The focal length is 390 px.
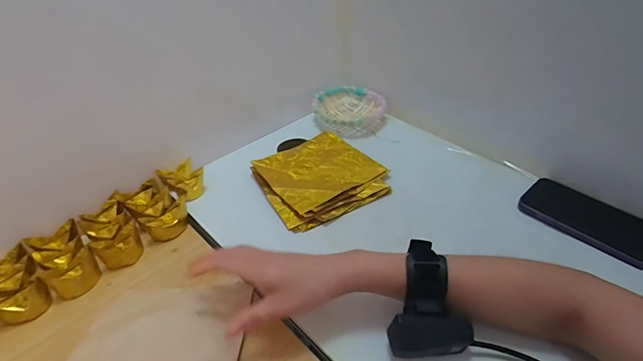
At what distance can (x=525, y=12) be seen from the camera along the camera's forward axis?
273mm

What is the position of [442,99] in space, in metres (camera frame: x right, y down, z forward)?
(0.163, -0.110, 0.531)

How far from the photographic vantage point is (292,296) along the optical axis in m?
0.346

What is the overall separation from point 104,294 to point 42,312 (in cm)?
6.5

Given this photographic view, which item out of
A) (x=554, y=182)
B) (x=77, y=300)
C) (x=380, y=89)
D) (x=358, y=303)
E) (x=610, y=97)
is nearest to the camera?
(x=610, y=97)

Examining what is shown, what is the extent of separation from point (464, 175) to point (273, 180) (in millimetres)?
281

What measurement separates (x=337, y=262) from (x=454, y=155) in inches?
12.42

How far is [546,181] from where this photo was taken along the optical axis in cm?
51.9

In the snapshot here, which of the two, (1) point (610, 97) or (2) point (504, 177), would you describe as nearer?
(1) point (610, 97)

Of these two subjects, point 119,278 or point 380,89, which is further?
point 380,89

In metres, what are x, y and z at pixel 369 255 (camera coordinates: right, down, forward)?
(0.045, 0.069, 0.365)

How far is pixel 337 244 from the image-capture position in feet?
1.626

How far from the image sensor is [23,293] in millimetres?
433

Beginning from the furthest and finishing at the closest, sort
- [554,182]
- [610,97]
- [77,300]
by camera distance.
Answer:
[554,182]
[77,300]
[610,97]

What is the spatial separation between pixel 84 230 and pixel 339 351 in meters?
0.353

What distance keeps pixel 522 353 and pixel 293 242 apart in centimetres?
26.8

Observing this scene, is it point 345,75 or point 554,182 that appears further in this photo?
point 345,75

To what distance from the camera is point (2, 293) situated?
1.444ft

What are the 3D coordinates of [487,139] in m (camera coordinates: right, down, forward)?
(0.227, -0.057, 0.541)

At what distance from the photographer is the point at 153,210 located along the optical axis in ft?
1.744

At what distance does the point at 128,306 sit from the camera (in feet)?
1.351

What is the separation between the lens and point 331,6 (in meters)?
0.693

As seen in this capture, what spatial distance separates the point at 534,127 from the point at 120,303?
49.5cm
